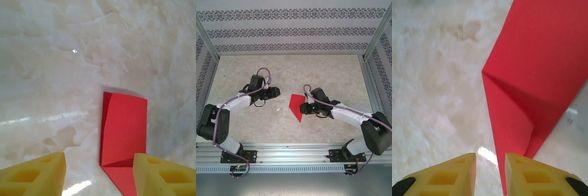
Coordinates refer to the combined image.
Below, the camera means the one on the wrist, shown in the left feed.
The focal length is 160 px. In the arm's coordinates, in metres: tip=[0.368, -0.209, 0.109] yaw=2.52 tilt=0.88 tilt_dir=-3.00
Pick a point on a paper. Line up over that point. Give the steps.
Paper: pixel (125, 124)
Spot straight below the gripper: (37, 141)
Gap right in the picture: about 0.127 m
Gap up in the picture: about 0.015 m
Picture right, in the arm's axes = (cos(yaw), sin(yaw)) = (cos(2.52), sin(2.52)) = (-0.813, 0.582)
Picture up, in the arm's axes = (-sin(yaw), cos(yaw)) = (-0.582, -0.813)
Move = gap right * picture right + gap up * picture up = 0.127 * (-0.813, 0.582) + 0.015 * (-0.582, -0.813) = (-0.112, 0.062) m
Target = tip + move = (0.368, -0.209) + (-0.112, 0.062) = (0.256, -0.147) m
Distance to move = sqrt((-0.112)^2 + 0.062^2) = 0.128 m
Lined up before the move (within 0.02 m)? 0.128 >= 0.02, so no
